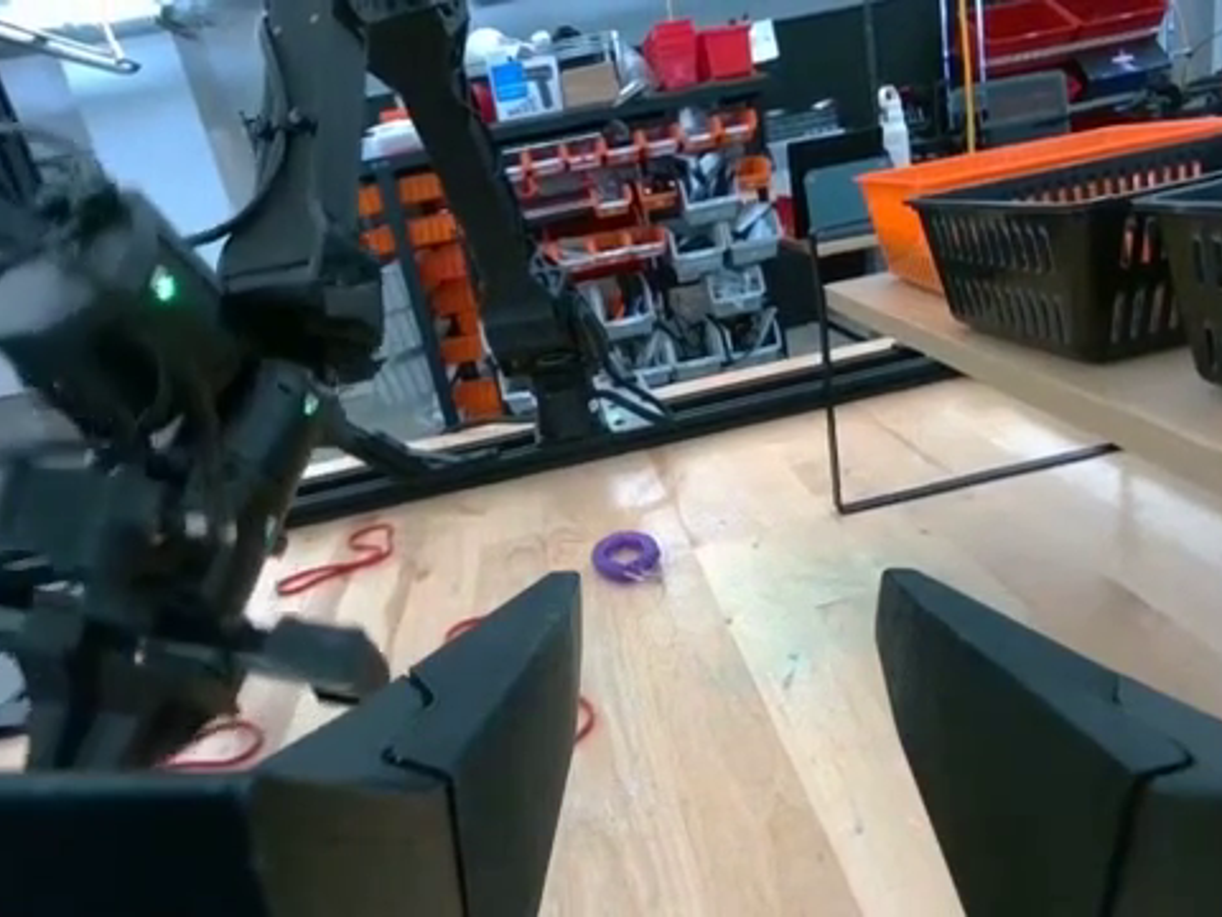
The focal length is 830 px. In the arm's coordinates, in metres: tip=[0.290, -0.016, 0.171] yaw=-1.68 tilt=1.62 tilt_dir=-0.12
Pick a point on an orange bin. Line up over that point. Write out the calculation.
Orange bin: at (884, 199)
Spot straight below the gripper: below the picture
Offset right in the picture ~ 0.118 m
Offset up in the picture ~ 0.349 m
Picture right, in the arm's axes = (cos(yaw), sin(yaw)) = (cos(-1.68), sin(-1.68)) = (-0.109, -0.994)
Picture up, in the arm's axes = (-sin(yaw), cos(yaw)) = (0.994, -0.109)
Move = offset right * picture right + offset up * picture up = 0.118 * (-0.109, -0.994) + 0.349 * (0.994, -0.109) = (0.334, -0.155) m
Target = tip + move = (0.290, -0.016) + (0.334, -0.155) = (0.624, -0.171) m
Length of the move = sqrt(0.334**2 + (-0.155)**2) = 0.368 m
Lined up before the move (within 0.02 m)? 0.368 >= 0.02, so no
